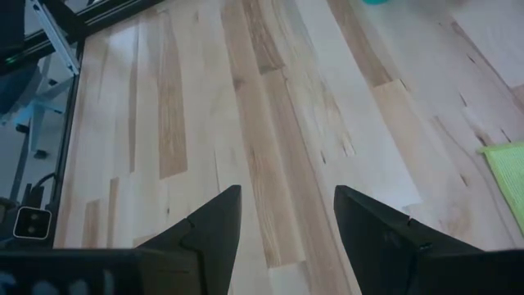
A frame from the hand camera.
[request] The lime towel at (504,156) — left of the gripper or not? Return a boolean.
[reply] false
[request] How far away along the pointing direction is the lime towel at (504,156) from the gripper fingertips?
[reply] 14.8 cm
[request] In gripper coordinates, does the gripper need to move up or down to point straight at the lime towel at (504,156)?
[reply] down
